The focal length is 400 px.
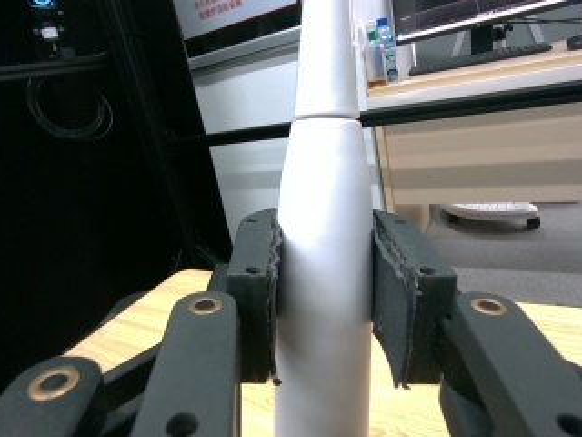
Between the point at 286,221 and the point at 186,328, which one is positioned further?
the point at 286,221

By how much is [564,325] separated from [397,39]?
1.50 meters

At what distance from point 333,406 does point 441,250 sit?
1.68 m

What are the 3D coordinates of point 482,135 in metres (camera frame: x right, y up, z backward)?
(0.574, 0.248, -1.183)

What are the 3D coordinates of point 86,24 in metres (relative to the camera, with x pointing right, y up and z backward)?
(-0.701, 0.663, -1.337)

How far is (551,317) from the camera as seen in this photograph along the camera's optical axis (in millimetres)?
363

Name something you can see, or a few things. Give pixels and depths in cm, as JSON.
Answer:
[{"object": "toothbrush handle", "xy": [322, 274], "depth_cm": 9.3}]

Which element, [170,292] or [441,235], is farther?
[441,235]

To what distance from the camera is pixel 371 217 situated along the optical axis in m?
0.10

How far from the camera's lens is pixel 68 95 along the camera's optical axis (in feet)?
4.26

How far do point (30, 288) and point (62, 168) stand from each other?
0.40 m

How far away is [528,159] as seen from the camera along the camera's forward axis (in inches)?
45.50

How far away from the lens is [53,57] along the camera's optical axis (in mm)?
1253

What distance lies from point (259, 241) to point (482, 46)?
1.78m

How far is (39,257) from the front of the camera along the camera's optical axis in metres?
1.23

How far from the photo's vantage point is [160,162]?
1496mm

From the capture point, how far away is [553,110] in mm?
1069

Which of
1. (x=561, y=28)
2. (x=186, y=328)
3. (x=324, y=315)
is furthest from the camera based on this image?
(x=561, y=28)
